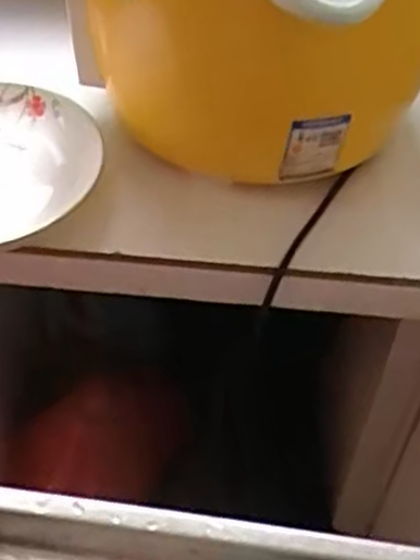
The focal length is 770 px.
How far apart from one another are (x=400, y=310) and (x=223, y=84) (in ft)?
0.709

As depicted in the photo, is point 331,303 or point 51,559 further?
point 331,303

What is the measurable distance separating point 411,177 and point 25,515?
1.310 feet

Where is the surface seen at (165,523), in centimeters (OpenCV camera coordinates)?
(-2.6, 14.3, 46.8)

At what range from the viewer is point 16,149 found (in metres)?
0.637

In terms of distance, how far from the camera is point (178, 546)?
474 mm

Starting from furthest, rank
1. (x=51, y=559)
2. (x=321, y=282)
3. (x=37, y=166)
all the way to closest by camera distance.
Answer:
(x=37, y=166) > (x=321, y=282) > (x=51, y=559)

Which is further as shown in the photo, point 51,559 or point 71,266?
point 71,266

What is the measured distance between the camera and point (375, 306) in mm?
573

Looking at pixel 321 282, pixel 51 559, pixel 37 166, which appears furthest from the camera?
pixel 37 166

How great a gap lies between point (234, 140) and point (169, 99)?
0.065 m

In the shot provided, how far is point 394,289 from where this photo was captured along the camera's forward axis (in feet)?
1.835

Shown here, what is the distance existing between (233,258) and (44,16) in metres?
0.415

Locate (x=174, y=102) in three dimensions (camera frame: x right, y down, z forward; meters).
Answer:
(-0.028, -0.142, 0.604)

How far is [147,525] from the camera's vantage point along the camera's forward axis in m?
0.469

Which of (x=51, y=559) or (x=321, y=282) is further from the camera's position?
(x=321, y=282)

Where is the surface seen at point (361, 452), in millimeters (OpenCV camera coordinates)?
(150, 170, 786)

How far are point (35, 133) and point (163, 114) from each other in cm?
12.0

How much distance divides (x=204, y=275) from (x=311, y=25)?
196 millimetres

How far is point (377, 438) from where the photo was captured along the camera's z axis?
0.769 meters

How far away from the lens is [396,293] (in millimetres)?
561

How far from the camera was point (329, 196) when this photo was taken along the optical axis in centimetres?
58.7

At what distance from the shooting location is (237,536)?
18.48 inches
